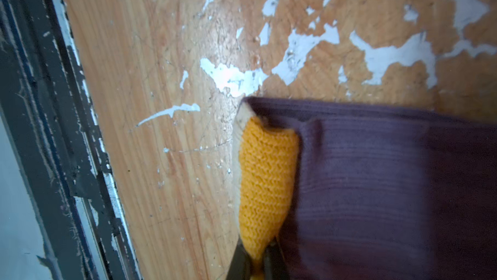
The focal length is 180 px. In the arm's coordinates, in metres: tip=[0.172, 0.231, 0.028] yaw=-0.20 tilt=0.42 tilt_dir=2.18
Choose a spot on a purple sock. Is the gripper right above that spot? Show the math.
Purple sock: pixel (384, 189)
Going straight down, the gripper lands at: (263, 221)
Gap right in the image ~ 0.057 m
Gap up in the image ~ 0.030 m
Image right, in the arm's axes = (cos(yaw), sin(yaw)) = (cos(-0.20), sin(-0.20)) = (0.980, -0.199)
Image up, in the arm's axes = (-sin(yaw), cos(yaw)) = (0.199, 0.980)
Move = gap right * image right + gap up * image up = 0.057 * (0.980, -0.199) + 0.030 * (0.199, 0.980) = (0.062, 0.018) m
Target = tip + move = (0.172, 0.231) + (0.062, 0.018) = (0.234, 0.249) m
Distance to move = sqrt(0.062**2 + 0.018**2) = 0.065 m
Lined up (within 0.02 m)? 0.065 >= 0.02, so no
